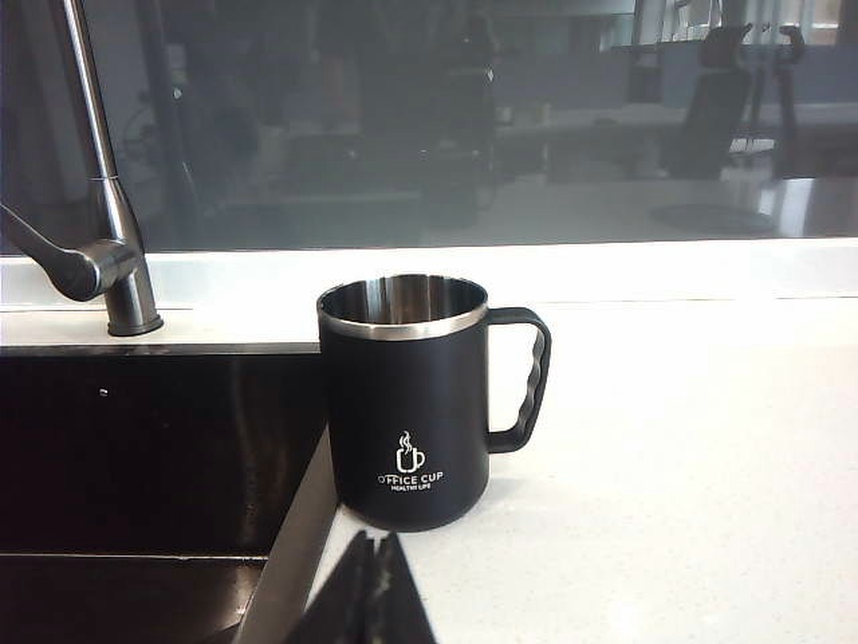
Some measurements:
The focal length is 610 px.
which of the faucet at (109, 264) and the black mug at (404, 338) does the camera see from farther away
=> The faucet.
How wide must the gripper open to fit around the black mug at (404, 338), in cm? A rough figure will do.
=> Approx. 11 cm.
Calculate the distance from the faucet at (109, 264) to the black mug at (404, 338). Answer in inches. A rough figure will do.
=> Approx. 15 in.
